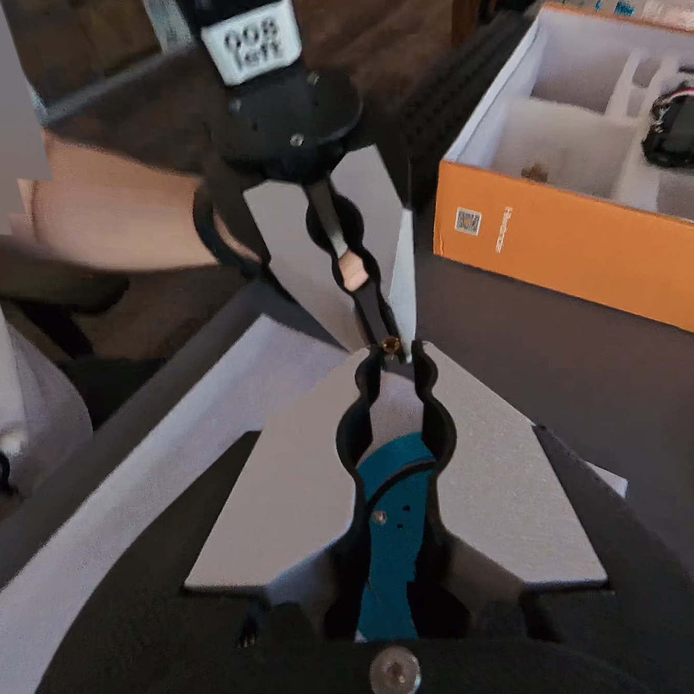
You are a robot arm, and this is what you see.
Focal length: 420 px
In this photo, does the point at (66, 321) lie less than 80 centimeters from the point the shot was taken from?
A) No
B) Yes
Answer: B) Yes
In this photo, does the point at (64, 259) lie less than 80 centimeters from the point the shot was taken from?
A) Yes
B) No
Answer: A) Yes
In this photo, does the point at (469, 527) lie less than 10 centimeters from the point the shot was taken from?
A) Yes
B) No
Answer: A) Yes
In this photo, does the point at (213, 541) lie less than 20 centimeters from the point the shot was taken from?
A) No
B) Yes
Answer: B) Yes
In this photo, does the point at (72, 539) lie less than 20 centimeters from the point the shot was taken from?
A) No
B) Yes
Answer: A) No
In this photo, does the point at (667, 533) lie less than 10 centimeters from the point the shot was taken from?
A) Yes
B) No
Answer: B) No
